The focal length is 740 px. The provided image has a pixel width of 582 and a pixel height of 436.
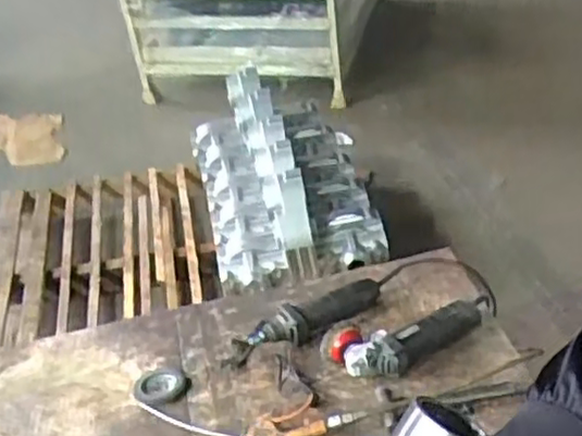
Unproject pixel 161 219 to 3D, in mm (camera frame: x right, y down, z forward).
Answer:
(-459, 21, 2840)

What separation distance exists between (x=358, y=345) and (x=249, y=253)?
960 millimetres

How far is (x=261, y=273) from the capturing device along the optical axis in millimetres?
2105

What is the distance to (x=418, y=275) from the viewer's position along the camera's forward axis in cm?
150.1

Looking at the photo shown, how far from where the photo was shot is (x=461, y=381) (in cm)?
117.4

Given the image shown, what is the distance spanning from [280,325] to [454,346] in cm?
31.7

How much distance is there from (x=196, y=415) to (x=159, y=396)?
0.289 ft

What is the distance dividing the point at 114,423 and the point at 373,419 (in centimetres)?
44.3

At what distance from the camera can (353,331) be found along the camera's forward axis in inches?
50.15

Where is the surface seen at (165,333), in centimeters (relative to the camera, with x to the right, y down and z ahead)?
(-23.7, 22.8, 146.7)

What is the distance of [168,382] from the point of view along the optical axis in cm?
133.2

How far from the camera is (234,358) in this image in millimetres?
1350

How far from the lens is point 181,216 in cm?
286.1

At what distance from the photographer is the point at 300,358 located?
1.348m

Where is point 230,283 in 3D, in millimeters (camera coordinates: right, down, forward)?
(-165, 191, 2124)

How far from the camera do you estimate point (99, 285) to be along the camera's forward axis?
100.21 inches
